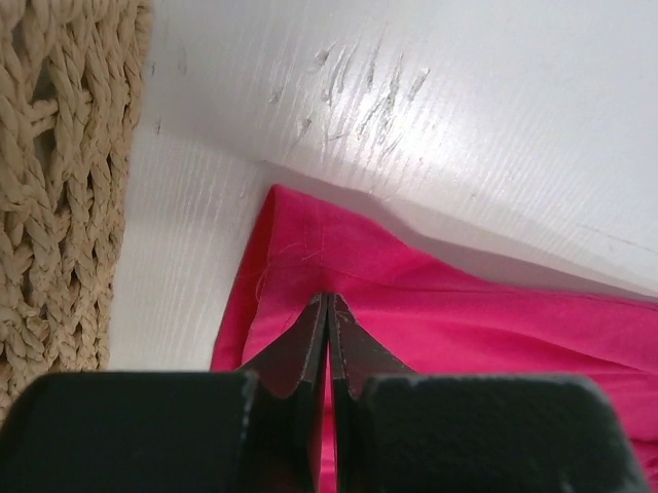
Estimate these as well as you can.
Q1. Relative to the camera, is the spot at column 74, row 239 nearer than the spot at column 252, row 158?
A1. Yes.

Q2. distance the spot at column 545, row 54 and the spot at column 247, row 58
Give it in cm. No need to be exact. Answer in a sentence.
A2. As the crow flies, the spot at column 545, row 54 to the spot at column 247, row 58 is 12 cm.

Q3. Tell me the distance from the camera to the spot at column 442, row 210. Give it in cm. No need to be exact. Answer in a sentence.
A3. In camera coordinates, the spot at column 442, row 210 has a depth of 20 cm.

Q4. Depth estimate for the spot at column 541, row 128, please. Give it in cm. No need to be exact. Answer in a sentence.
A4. By my estimate, the spot at column 541, row 128 is 18 cm from the camera.

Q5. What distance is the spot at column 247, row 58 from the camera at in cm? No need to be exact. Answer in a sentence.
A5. The z-distance from the camera to the spot at column 247, row 58 is 15 cm.

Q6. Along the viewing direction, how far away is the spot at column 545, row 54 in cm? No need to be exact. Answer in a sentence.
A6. From the lens, the spot at column 545, row 54 is about 16 cm away.

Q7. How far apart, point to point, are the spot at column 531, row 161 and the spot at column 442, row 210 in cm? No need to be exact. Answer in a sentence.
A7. Measured in 3D, the distance from the spot at column 531, row 161 to the spot at column 442, row 210 is 5 cm.

